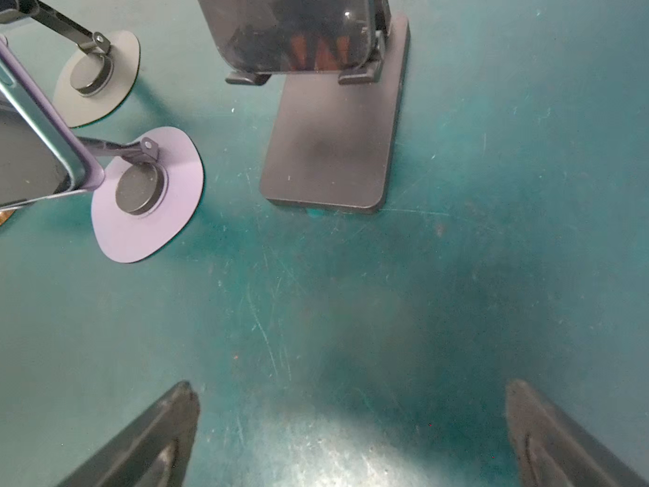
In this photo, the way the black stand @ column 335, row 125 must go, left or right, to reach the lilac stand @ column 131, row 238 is left.
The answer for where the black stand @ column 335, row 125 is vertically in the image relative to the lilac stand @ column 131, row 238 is up.
